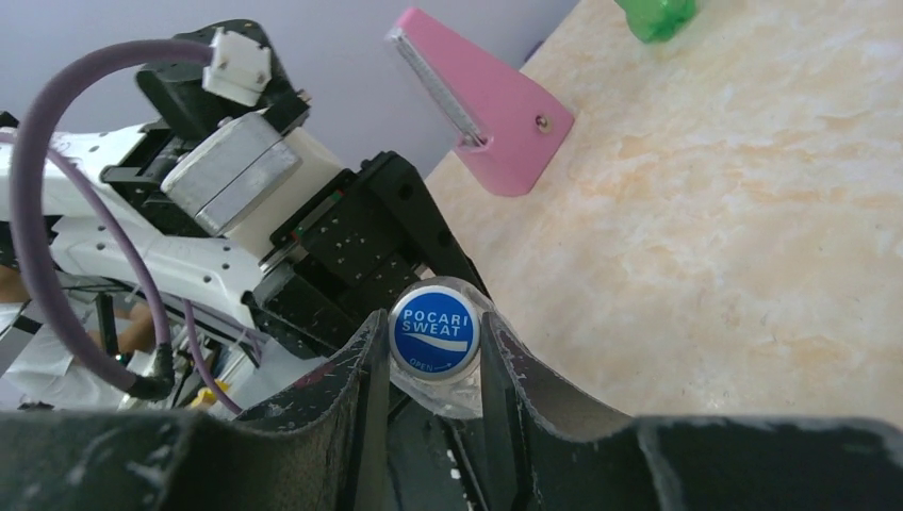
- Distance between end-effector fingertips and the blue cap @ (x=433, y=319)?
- About 1 cm.
